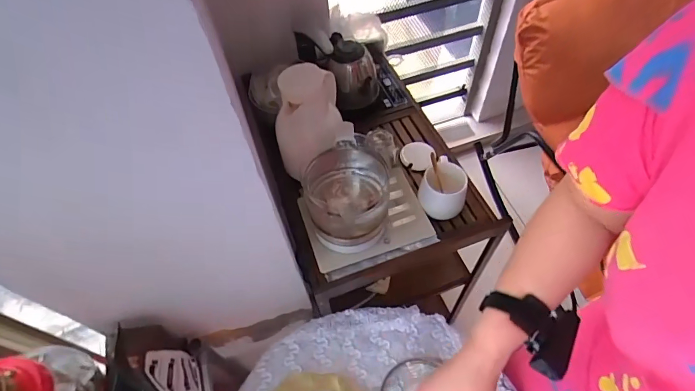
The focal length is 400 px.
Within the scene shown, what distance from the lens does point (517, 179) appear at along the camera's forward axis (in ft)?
5.23

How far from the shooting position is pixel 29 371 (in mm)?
554

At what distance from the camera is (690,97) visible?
25.4 centimetres

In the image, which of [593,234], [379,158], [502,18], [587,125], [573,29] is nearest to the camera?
[587,125]

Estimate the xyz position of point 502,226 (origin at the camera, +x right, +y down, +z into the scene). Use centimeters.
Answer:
(29.7, 5.9, 76.2)

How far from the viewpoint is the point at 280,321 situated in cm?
92.9

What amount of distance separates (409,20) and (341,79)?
54.7cm

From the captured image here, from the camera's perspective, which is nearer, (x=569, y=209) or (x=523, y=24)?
(x=569, y=209)

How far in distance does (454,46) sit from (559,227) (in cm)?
126.3

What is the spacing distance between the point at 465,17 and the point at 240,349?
1324 millimetres

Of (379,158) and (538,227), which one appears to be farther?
(379,158)

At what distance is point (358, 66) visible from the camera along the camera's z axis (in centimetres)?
91.7

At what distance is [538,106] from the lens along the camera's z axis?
1.01 metres

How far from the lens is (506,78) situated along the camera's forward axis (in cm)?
160.4

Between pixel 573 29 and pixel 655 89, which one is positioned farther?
pixel 573 29

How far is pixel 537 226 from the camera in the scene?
1.435ft

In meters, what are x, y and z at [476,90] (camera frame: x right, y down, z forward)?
(0.536, -0.435, 1.647)

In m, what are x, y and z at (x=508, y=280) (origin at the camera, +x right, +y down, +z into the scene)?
(0.171, 0.090, 0.420)

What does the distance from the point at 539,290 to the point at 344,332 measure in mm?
460

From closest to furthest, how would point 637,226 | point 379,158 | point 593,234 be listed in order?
point 637,226 < point 593,234 < point 379,158

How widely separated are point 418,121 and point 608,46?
1.599 ft

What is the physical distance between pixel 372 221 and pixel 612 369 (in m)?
0.41

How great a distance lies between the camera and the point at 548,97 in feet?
3.29
